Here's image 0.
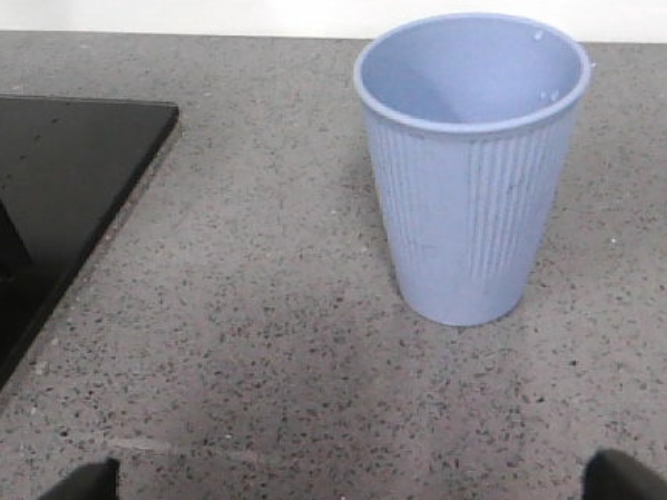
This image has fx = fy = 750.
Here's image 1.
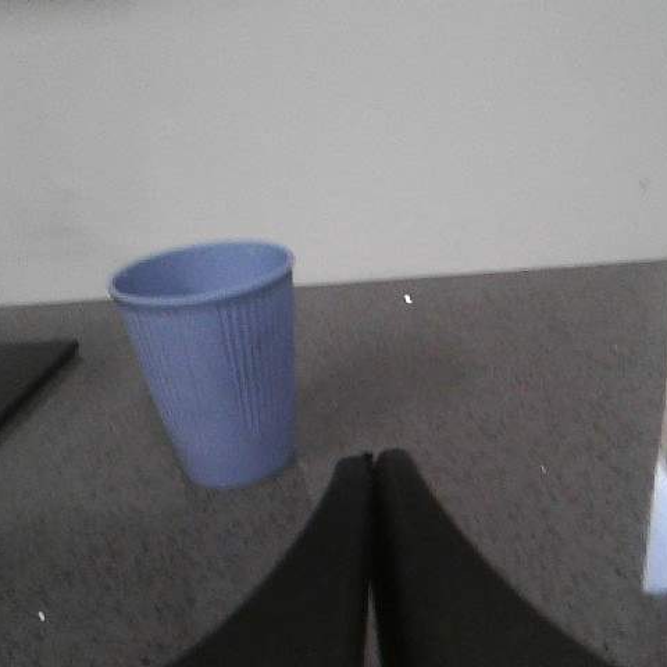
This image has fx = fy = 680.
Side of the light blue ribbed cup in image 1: left.
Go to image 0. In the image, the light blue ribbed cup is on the right.
